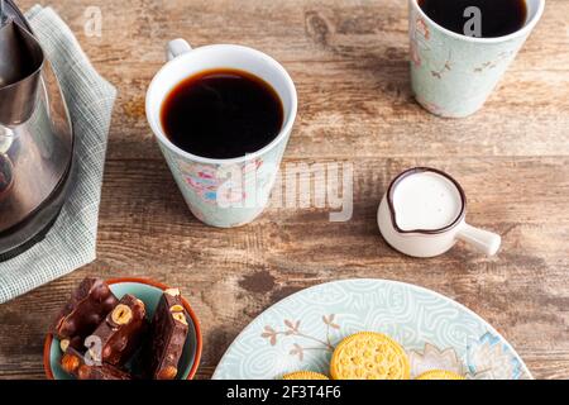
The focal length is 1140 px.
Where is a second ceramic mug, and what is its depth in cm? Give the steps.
Position in the image: (232, 175)
Opposite edges: (210, 46), (233, 225)
Size in pixels = √((233 − 210)² + (225 − 46)²) = 180 px
Actual size ≈ 11.4 cm
Depth = focal length × actual size ÷ size in pixels = 1140 × 11.4 ÷ 180 = 72.2 cm
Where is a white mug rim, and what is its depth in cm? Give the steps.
Position in the image: (223, 161)
Opposite edges: (146, 109), (297, 103)
Size in pixels = √((297 − 146)² + (109 − 103)²) = 151 px
Actual size ≈ 9.2 cm
Depth = focal length × actual size ÷ size in pixels = 1140 × 9.2 ÷ 151 = 69.5 cm
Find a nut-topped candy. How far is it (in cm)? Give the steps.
Position in the image: (167, 336)
Opposite edges: (162, 379), (173, 289)
Size in pixels = √((173 − 162)² + (379 − 289)²) = 91 px
Actual size ≈ 5.3 cm
Depth = focal length × actual size ÷ size in pixels = 1140 × 5.3 ÷ 91 = 66.4 cm
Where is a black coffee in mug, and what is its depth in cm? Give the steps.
Position in the image: (221, 114)
Opposite edges: (161, 117), (282, 112)
Size in pixels = √((282 − 161)² + (117 − 112)²) = 121 px
Actual size ≈ 7.6 cm
Depth = focal length × actual size ÷ size in pixels = 1140 × 7.6 ÷ 121 = 71.6 cm
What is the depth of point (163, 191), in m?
0.775
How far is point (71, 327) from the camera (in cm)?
67.3
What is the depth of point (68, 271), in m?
0.740
